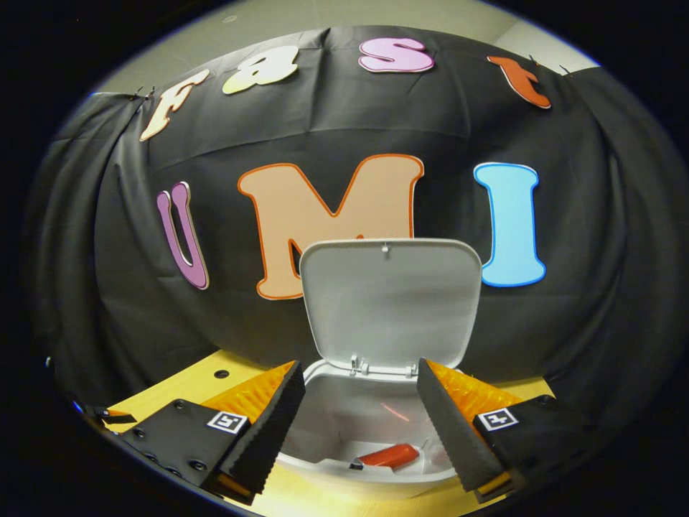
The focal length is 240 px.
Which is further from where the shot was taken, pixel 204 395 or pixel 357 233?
pixel 204 395

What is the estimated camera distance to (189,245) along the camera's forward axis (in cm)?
44.7

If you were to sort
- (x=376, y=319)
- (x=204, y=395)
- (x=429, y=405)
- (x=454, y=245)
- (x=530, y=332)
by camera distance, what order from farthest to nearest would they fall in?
(x=204, y=395) → (x=530, y=332) → (x=376, y=319) → (x=454, y=245) → (x=429, y=405)

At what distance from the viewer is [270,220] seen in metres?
0.417

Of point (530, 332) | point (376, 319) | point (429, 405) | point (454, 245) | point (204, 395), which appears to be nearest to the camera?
point (429, 405)

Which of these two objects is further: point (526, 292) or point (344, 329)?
point (526, 292)

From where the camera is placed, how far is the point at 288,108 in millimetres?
384

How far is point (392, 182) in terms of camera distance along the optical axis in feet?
1.257

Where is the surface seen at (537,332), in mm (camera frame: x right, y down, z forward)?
(447, 196, 371)

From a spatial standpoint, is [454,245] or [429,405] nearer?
[429,405]

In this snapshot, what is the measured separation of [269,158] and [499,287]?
55.8 cm

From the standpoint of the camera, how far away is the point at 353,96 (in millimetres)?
366

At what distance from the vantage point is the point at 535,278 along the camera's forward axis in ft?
1.204

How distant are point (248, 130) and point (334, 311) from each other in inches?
18.14

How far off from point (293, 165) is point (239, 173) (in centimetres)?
13.1

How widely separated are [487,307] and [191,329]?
2.968 ft

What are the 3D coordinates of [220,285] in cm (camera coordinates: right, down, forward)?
(-30.8, 7.2, 51.0)

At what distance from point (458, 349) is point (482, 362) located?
31.7 cm

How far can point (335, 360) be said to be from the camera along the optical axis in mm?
321

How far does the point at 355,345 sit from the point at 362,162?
340mm

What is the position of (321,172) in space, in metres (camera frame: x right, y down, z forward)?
(-0.043, -0.176, 0.391)

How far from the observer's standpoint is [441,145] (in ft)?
1.209

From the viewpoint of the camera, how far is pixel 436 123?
35.9 centimetres
